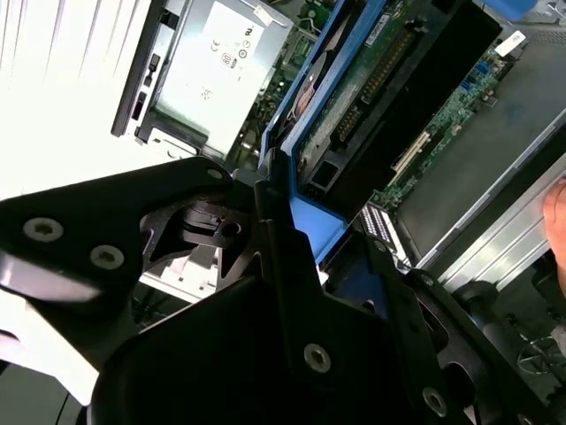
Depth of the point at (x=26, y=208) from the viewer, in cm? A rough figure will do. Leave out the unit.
7

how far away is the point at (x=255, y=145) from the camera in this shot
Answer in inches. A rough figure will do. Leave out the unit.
17

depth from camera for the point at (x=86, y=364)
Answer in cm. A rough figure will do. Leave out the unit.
6

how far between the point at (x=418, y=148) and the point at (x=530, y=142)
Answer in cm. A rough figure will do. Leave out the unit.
15

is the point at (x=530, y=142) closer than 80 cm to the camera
yes

